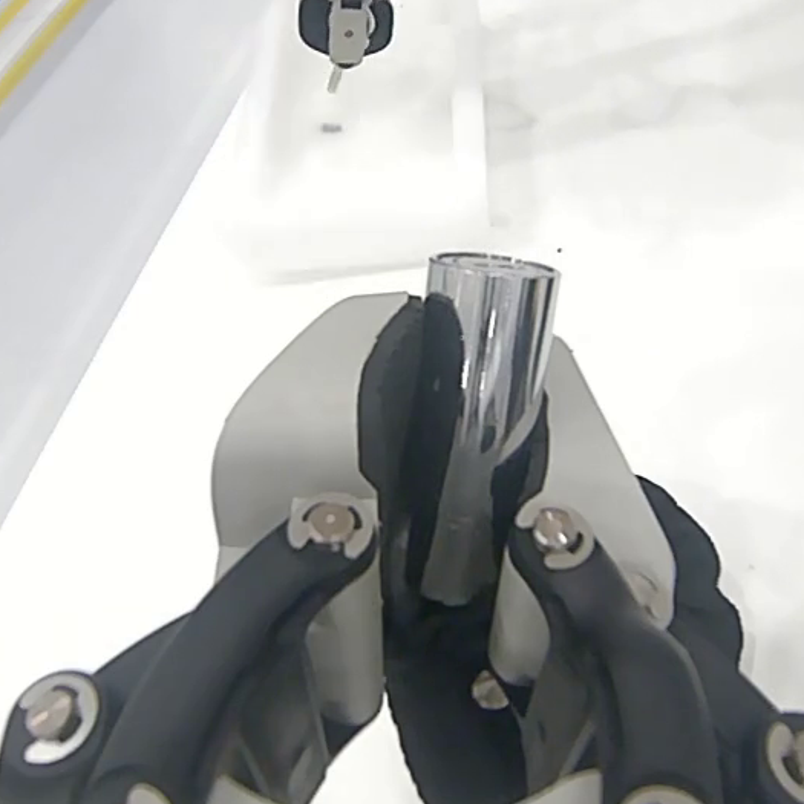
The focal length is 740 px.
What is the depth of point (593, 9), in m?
0.557
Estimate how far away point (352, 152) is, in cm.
51.1
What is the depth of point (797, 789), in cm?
6.8
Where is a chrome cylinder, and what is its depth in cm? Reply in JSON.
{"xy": [489, 311], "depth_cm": 9.9}
